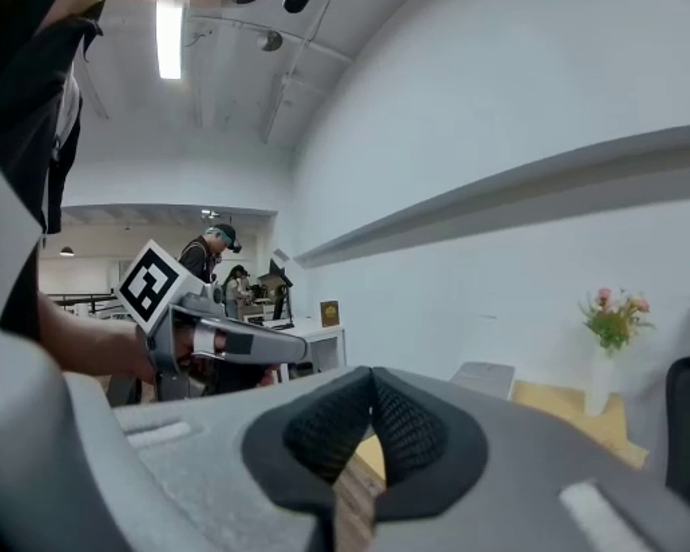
Prompt: From where the camera is, is the spot at 451,179 the more distant one compared to the spot at 494,143?
Response: yes

Prompt: how far the spot at 336,193 from the spot at 324,251
Report lengths in meters. Round it. Reply in plain English.
Response: The distance is about 0.78 meters.

Prompt: Depth reading at the spot at 546,159? Report lengths in meters. Round it. Reply in plain English.
Response: Estimated at 0.38 meters.

